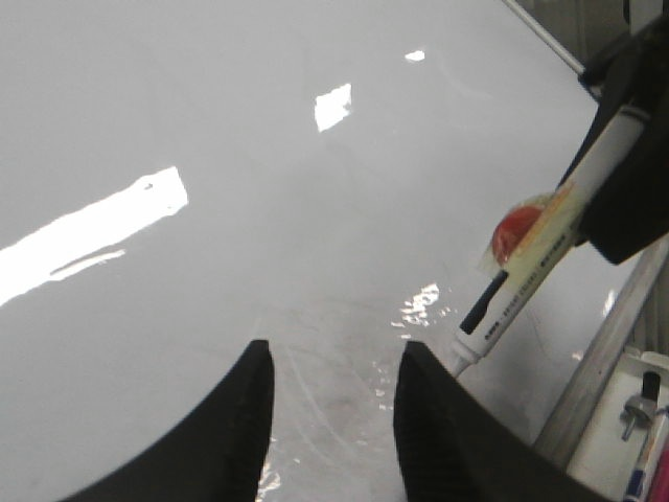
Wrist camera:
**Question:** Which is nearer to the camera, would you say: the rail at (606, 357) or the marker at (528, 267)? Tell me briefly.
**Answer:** The marker is nearer.

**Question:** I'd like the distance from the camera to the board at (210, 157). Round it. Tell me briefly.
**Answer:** About 12 in from the camera.

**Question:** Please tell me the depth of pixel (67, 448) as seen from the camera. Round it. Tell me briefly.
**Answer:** I'd say 8 in.

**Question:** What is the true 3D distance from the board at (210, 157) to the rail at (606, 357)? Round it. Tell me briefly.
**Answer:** Around 12 in, point to point.

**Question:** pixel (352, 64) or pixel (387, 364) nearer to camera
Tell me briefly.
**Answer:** Pixel (387, 364) is nearer the lens.

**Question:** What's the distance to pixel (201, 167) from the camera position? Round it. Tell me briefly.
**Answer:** Roughly 12 in.

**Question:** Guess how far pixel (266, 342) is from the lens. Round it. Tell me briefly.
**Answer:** Depth: 10 in.

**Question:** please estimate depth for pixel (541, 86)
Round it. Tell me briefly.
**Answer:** It's roughly 21 in from the lens.

